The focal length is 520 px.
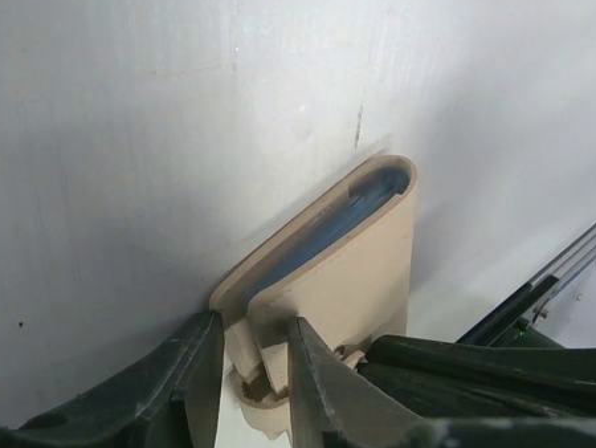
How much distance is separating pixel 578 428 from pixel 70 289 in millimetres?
100

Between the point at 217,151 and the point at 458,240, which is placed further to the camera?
the point at 458,240

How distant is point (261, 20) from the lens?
11.4 centimetres

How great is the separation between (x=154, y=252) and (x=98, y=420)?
5.5 cm

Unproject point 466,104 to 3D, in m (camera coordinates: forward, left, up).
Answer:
(0.203, -0.064, 0.045)

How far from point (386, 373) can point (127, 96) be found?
129 mm

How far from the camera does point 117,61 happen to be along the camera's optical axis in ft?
0.307

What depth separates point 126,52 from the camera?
0.094m

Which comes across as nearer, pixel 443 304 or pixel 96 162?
pixel 96 162

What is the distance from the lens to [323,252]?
14.8 centimetres

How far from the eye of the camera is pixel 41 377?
112 mm

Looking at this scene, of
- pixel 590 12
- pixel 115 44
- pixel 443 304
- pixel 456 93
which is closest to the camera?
pixel 115 44

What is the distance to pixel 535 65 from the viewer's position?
0.234 meters

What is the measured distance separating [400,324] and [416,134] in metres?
0.074

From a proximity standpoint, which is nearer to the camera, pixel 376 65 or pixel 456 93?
pixel 376 65

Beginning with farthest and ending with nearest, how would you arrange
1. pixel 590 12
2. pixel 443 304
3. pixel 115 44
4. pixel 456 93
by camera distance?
pixel 443 304 > pixel 590 12 > pixel 456 93 > pixel 115 44

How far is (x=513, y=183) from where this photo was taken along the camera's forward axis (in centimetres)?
28.8

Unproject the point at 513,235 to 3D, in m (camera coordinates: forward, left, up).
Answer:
(0.336, -0.136, -0.008)

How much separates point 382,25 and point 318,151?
3.7cm

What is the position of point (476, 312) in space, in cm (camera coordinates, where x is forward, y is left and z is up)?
(36.2, -12.3, -6.1)

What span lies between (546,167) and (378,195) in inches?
7.64

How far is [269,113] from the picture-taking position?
5.06 inches

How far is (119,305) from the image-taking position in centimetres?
12.0
